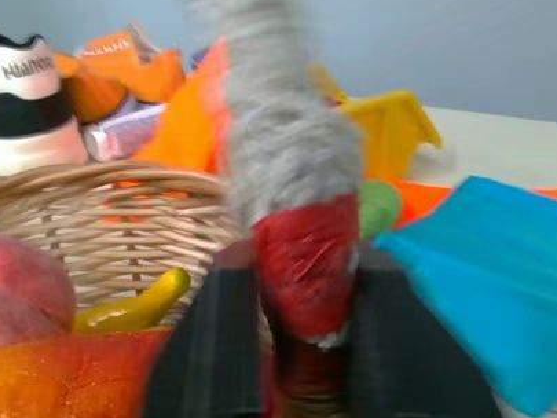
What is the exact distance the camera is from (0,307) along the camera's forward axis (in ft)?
0.498

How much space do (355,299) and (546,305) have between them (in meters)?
0.251

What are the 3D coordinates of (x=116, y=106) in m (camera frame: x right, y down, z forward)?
(-0.155, -0.098, 0.514)

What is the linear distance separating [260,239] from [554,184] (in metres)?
0.403

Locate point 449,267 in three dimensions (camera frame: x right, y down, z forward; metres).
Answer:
(0.098, 0.034, 0.320)

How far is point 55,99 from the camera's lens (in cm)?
44.6

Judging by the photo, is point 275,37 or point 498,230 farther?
point 498,230

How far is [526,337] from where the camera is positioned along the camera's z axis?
268 mm

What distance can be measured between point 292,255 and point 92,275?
0.198 m

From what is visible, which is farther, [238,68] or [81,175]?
[81,175]

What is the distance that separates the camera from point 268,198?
0.234ft

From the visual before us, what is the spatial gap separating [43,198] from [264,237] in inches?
7.41

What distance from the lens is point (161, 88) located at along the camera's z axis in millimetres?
529

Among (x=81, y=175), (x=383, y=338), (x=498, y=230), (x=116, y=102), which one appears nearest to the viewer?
(x=383, y=338)

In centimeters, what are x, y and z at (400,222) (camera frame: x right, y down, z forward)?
(8.4, 0.9, 38.5)

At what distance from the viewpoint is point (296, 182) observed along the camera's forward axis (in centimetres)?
7.0

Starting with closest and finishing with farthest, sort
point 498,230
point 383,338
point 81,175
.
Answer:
point 383,338, point 81,175, point 498,230

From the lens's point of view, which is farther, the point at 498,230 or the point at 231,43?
the point at 498,230

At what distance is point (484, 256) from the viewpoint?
33.3 centimetres

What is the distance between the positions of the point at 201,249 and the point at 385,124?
244 mm

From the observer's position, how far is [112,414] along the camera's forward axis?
111 millimetres

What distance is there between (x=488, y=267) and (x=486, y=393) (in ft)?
0.904

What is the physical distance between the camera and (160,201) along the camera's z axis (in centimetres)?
23.5
